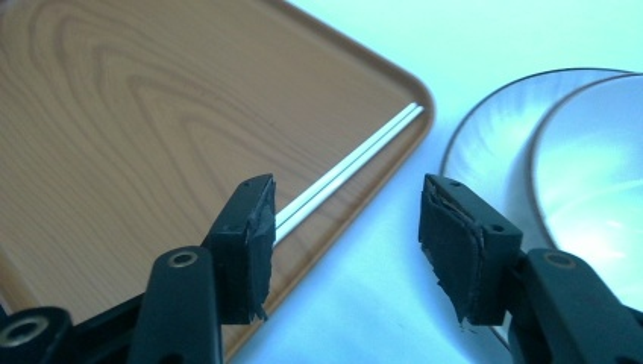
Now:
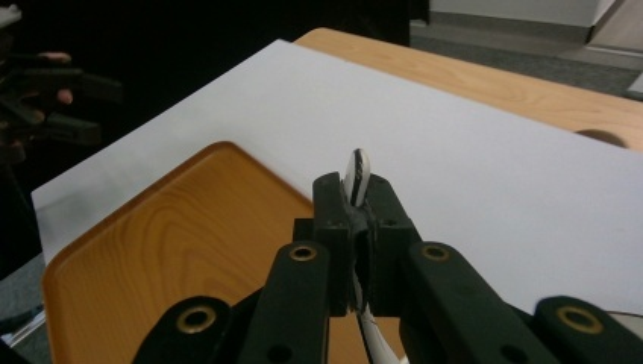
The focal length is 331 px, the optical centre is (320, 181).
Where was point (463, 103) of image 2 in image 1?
out of view
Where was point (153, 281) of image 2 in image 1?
[56, 82]
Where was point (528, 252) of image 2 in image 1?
[504, 39]
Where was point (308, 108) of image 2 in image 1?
out of view
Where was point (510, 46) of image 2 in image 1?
out of view
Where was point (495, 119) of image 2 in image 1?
out of view
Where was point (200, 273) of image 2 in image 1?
[122, 71]
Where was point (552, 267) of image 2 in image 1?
[526, 52]
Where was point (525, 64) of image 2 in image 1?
out of view
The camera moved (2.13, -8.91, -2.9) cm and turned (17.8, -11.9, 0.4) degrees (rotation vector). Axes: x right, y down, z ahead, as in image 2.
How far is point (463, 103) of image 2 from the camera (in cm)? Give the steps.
In image 1: out of view, so can't triangulate
Estimated depth ≈ 39.7 cm
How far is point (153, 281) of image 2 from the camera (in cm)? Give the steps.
In image 1: (56, 82)
Lens distortion: small
With the camera's turn undone = (56, 82) rotated by (-17.8, 11.9, -0.4) degrees = (161, 195)
Shift in y = 195 − 281 = -86 px
Pixels from centre = 195 − 181 = 14 px
Depth = (focal length × move down − pixels from centre × move ahead) ÷ shift = (331 × (-8.91) − 14 × (-2.9)) ÷ (-86) = (-2949.21 − (-40.6)) ÷ (-86) = -2908.61 ÷ (-86) = 33.8 cm
